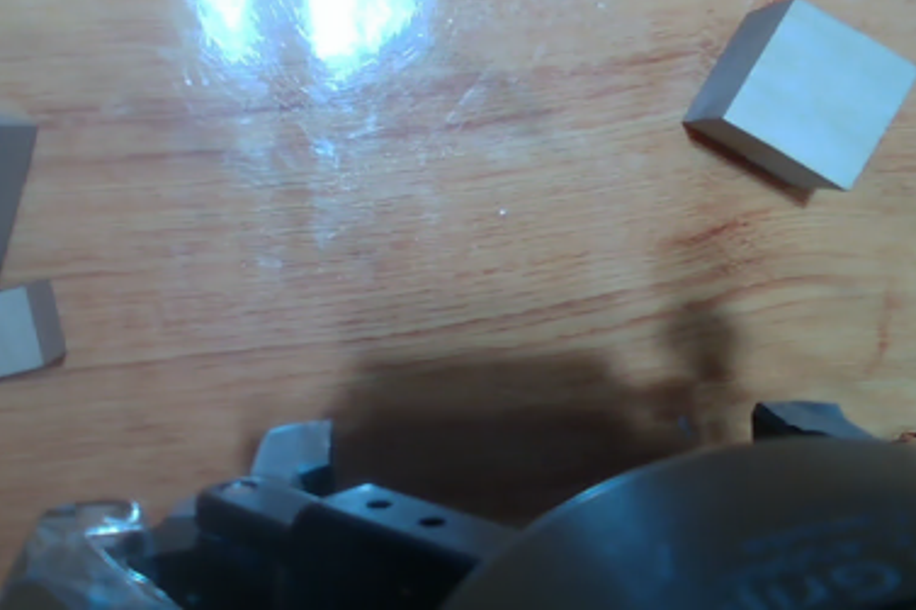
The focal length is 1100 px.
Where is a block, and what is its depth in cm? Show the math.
Position in the image: (800, 98)
Endpoints: (725, 51), (881, 140)
Span in pixels = sqrt((881 - 725)**2 + (140 - 51)**2) = 180 px
Real span ~ 6.2 cm
Distance = focal length * real span / span in pixels = 1100 * 6.2 / 180 = 37.9 cm
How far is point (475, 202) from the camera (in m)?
0.43
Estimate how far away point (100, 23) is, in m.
0.42
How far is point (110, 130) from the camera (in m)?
0.43
